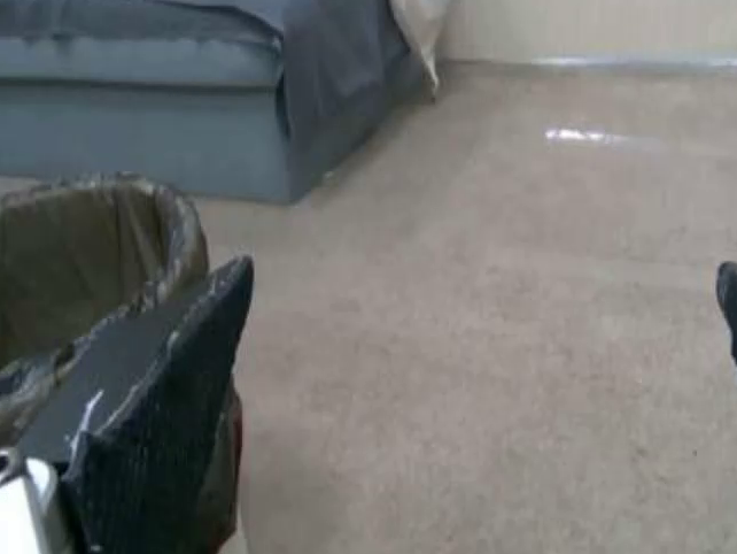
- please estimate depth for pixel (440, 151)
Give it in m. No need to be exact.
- ~1.10 metres
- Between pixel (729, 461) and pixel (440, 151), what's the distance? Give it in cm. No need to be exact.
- ~72 centimetres
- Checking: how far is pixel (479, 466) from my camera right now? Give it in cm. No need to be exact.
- ~52 centimetres
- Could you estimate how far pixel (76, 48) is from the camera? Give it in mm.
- ~1055 millimetres
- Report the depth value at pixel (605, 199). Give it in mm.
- ~869 millimetres
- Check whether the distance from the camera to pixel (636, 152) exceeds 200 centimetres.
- Nope
